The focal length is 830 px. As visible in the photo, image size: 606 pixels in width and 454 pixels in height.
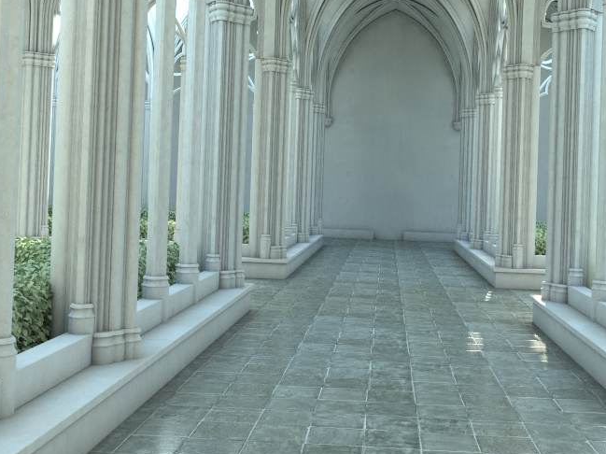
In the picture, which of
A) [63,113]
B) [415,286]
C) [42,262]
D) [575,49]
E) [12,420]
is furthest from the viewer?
[415,286]

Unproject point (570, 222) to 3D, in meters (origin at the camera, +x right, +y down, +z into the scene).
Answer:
(3.37, -0.05, 10.33)

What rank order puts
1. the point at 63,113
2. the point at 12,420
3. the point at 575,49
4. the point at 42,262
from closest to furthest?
the point at 12,420 → the point at 63,113 → the point at 42,262 → the point at 575,49

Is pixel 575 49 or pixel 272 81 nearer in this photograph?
pixel 575 49

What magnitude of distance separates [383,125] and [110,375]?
2278 cm

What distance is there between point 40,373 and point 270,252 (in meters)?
10.1

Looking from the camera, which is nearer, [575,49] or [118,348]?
[118,348]

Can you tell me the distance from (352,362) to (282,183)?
7.69 meters

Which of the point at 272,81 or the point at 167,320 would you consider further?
the point at 272,81

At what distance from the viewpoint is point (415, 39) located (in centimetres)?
2761

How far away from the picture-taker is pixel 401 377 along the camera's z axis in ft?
25.0

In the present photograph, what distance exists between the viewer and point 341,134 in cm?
2799

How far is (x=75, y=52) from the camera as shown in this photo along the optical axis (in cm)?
628

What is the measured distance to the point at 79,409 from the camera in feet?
16.6

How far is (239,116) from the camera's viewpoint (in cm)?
1091

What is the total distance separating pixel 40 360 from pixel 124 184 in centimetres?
157

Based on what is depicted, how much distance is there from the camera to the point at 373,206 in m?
28.0

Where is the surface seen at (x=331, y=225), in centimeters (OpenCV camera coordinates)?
(96, -6, 2819)

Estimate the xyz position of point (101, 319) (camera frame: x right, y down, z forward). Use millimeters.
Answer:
(-1492, 684, 6269)

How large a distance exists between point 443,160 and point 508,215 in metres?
12.9

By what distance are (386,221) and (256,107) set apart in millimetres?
13220

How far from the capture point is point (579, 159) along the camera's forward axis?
10207 mm

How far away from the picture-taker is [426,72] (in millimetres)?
27608
